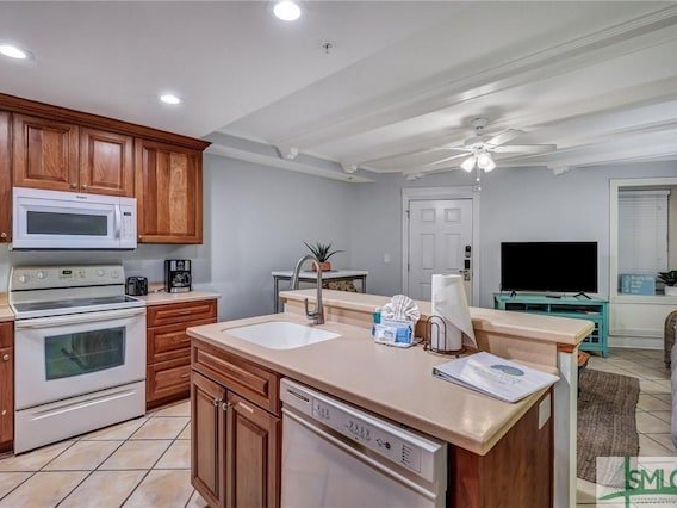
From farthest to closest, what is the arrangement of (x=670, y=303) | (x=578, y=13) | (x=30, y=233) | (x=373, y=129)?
(x=670, y=303), (x=373, y=129), (x=30, y=233), (x=578, y=13)

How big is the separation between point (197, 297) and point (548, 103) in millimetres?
3162

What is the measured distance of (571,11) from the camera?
1.71 meters

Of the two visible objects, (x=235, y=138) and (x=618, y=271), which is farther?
(x=618, y=271)

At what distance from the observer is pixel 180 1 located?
4.78ft

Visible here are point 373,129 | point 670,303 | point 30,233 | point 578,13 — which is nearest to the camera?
point 578,13

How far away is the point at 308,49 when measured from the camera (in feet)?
5.87

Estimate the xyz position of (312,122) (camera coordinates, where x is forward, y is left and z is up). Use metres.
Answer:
(3.25, 0.23, 1.19)

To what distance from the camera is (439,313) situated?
140 cm

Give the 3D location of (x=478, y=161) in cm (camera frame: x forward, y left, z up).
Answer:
(299, -116, 77)

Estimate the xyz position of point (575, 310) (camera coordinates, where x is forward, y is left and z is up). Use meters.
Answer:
(4.26, -2.80, -0.67)

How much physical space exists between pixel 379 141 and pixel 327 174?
1177mm

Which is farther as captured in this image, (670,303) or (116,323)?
(670,303)

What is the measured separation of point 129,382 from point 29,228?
1253 mm

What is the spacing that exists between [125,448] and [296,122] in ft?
9.23

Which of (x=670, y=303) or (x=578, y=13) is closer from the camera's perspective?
(x=578, y=13)

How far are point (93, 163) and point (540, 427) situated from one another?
316 cm

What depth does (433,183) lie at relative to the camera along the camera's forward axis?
16.6 ft

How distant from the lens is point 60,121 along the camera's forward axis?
252 cm

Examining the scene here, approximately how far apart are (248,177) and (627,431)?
158 inches

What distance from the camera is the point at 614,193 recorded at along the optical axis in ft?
14.5

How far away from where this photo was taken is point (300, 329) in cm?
194

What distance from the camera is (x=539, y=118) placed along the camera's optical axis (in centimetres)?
303
